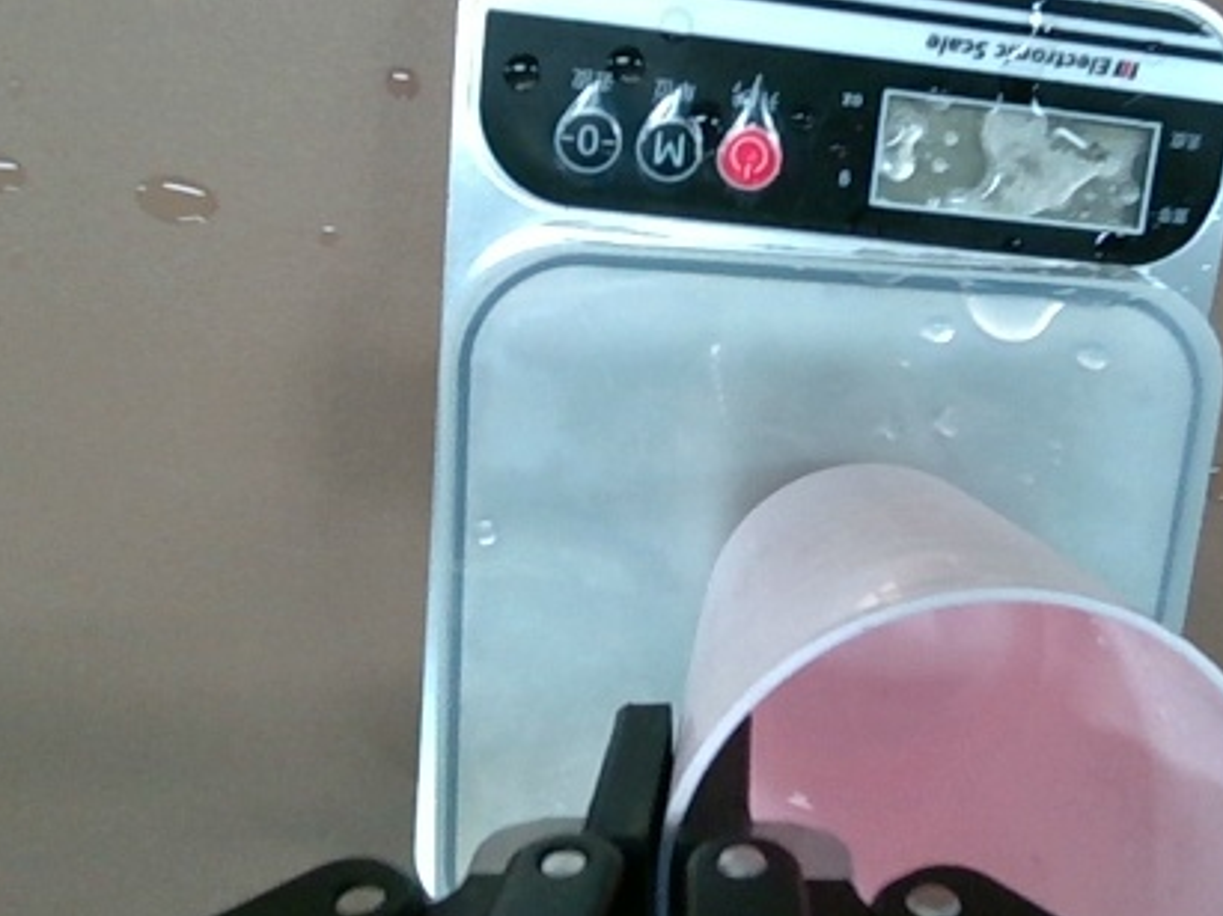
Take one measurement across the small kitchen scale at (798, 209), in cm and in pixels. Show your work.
Physical size ≈ 14.2 cm
Edges: (437, 399), (1213, 436)
Apparent size = √((1213 − 437)² + (436 − 399)²) = 777 px
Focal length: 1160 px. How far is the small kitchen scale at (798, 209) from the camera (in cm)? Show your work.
Depth = focal length × physical size / apparent size = 1160 × 14.2 / 777 = 21.2 cm
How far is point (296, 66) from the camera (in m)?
0.215
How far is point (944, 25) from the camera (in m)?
0.209
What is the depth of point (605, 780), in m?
0.140
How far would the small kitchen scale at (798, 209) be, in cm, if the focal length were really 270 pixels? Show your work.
Depth = focal length × physical size / apparent size = 270 × 14.2 / 777 = 4.9 cm
